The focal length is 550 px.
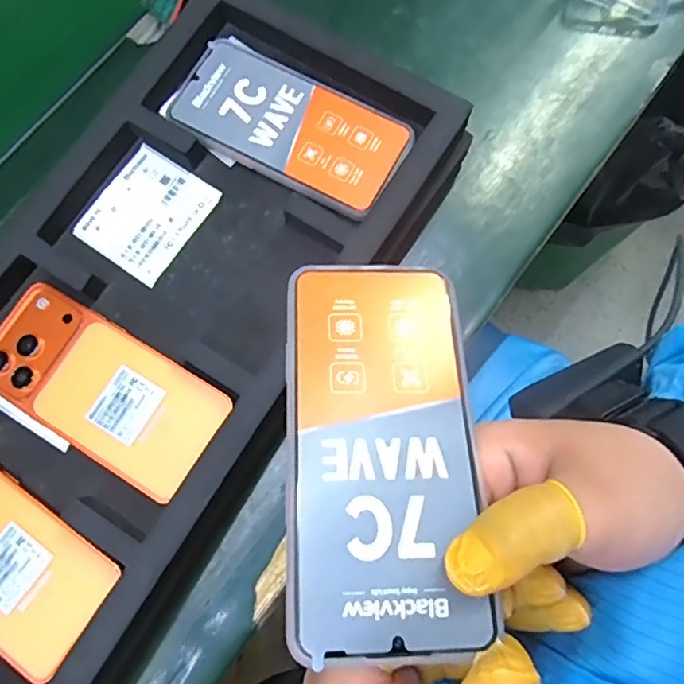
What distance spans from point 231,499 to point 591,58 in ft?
1.489

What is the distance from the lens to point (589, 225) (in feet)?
2.351

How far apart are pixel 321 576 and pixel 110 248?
283 mm

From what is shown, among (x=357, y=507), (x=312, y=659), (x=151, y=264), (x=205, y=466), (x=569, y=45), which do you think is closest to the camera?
(x=312, y=659)

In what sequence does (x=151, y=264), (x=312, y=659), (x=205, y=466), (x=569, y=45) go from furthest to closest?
(x=569, y=45)
(x=151, y=264)
(x=205, y=466)
(x=312, y=659)

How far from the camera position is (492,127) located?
450 mm

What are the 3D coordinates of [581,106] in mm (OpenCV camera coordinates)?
(197, -193, 454)

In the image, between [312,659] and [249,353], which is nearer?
[312,659]

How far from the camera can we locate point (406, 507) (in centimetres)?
21.8

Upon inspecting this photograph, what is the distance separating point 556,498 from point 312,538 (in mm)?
92

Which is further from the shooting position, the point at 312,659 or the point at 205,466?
the point at 205,466

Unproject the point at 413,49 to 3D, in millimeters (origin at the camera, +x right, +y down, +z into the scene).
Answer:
(61, -251, 476)

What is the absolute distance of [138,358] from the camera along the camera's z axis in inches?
14.09

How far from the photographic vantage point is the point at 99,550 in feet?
1.082

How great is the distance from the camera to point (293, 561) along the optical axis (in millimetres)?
207

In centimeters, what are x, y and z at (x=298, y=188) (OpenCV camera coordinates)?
(-3.0, -10.6, 38.2)

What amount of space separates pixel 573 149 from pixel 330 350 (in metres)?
0.319

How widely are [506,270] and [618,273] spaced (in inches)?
38.60

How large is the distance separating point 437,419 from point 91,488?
23.2 centimetres

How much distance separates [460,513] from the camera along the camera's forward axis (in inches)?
8.56

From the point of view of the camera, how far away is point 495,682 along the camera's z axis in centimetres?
18.1

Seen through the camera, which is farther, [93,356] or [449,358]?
[93,356]

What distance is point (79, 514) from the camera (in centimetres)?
32.9
